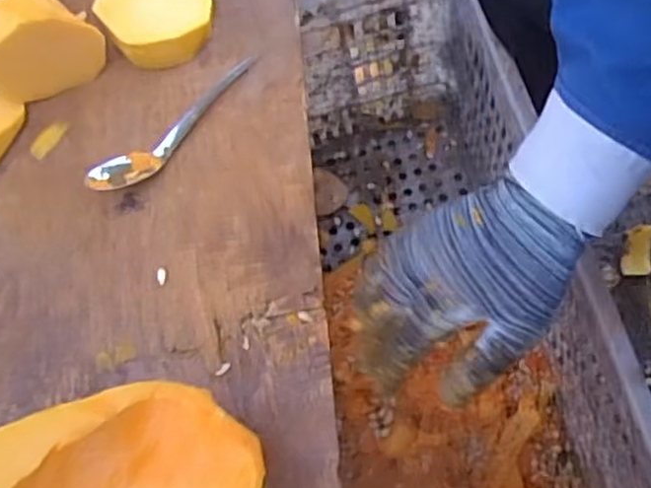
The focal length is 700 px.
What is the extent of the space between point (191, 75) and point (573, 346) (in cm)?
37.9

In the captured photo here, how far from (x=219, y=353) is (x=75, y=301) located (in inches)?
4.49

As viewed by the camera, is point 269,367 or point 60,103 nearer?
point 269,367

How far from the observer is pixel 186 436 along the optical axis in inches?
15.19

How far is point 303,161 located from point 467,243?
16.6 centimetres

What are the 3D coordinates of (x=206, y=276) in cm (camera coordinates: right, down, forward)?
(-7.9, 2.2, 48.0)

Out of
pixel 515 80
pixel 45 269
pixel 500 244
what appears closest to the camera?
pixel 500 244

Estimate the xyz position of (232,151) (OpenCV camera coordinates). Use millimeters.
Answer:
(-66, -67, 510)

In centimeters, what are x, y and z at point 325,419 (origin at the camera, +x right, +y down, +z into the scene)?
(0.1, 10.9, 43.5)

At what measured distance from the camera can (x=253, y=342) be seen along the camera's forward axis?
45.8cm

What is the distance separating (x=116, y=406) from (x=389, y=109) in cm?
52.9

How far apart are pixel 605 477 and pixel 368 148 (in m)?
0.451

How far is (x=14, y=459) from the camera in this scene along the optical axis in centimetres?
30.5

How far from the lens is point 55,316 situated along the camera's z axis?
19.37 inches

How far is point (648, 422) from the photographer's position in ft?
1.531

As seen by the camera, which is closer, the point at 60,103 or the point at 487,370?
the point at 487,370

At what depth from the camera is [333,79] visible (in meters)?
0.721

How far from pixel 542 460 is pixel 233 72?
48.1 centimetres

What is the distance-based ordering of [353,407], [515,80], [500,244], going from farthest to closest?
[353,407]
[515,80]
[500,244]

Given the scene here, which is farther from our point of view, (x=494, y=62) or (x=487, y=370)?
(x=494, y=62)

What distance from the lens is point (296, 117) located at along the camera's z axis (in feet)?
1.681

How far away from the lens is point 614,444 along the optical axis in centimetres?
53.8

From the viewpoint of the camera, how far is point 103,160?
20.51 inches
